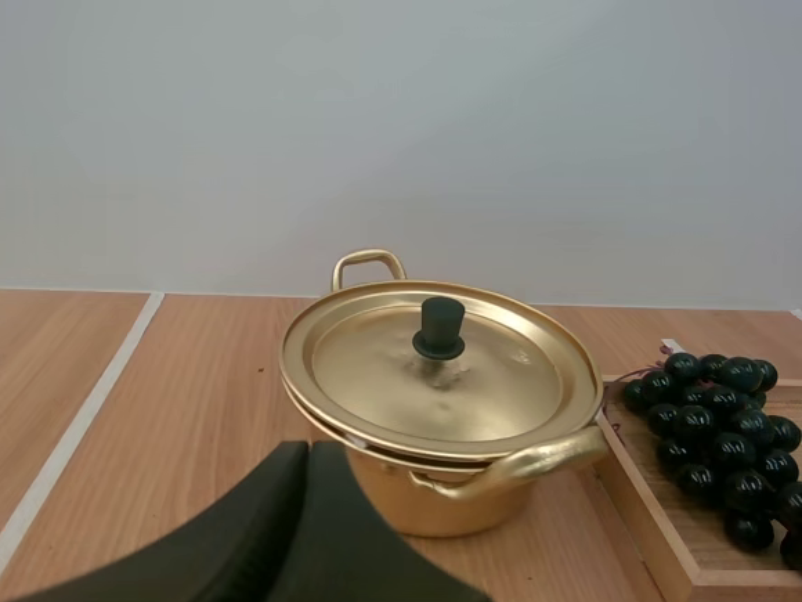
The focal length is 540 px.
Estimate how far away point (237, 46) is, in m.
0.387
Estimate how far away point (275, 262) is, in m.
0.480
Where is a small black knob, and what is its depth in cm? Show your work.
Position in the image: (437, 342)
Opposite edges: (438, 296), (438, 359)
Size in pixels = 359 − 296 = 63 px
Actual size ≈ 3.3 cm
Distance = focal length × actual size ÷ size in pixels = 540 × 3.3 ÷ 63 = 28.3 cm
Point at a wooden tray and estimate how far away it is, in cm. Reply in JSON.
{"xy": [708, 580], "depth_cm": 23.6}
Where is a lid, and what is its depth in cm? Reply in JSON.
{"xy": [434, 370], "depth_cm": 27.3}
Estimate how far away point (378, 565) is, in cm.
6.5
